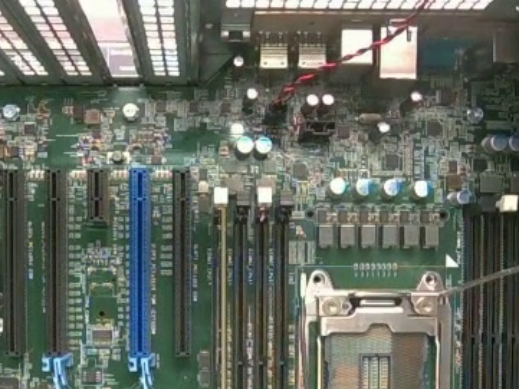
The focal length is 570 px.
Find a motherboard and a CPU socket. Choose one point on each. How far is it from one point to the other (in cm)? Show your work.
Motherboard: at (232, 264), depth ≈ 28.0 cm
CPU socket: at (378, 343), depth ≈ 28.0 cm
Gap in the image plane ≈ 8.3 cm
Depth gap = 28.0 - 28.0 = 0.0 cm
Straight-line distance = √(gap in the image plane² + depth gap²) = √(8.3² + 0.0²) = 8.3 cm
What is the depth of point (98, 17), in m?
0.207
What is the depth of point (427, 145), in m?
0.282
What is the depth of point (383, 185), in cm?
28.0
